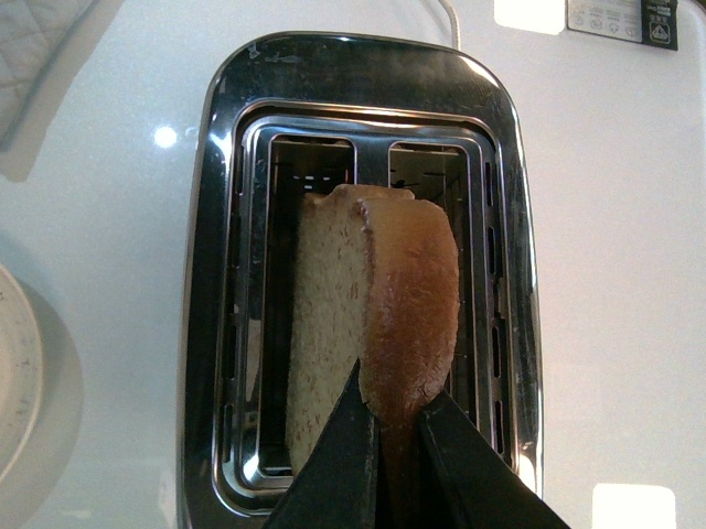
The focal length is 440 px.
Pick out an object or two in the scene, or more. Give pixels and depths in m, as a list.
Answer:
- toaster (220, 219): 0.187 m

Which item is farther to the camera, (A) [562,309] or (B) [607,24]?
(B) [607,24]

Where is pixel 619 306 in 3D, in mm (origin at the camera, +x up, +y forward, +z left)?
(-37, 427, -261)

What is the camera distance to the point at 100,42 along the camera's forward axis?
39.1 centimetres

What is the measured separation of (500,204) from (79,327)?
32.4 centimetres

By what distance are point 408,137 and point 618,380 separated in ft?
1.139

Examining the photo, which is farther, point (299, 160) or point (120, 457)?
point (120, 457)

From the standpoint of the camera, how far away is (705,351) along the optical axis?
43.3 cm

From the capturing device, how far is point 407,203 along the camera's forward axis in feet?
0.308

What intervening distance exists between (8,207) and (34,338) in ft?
0.375

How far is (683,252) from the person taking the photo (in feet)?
1.481

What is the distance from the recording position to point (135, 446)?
0.333 metres

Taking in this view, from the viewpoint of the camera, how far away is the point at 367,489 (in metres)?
0.062

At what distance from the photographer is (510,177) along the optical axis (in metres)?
0.214

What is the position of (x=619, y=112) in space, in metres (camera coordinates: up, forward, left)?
(0.169, 0.471, -0.288)

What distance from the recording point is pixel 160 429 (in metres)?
0.338

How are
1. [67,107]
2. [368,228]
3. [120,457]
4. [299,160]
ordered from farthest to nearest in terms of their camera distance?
[67,107], [120,457], [299,160], [368,228]

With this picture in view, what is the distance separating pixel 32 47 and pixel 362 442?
433mm
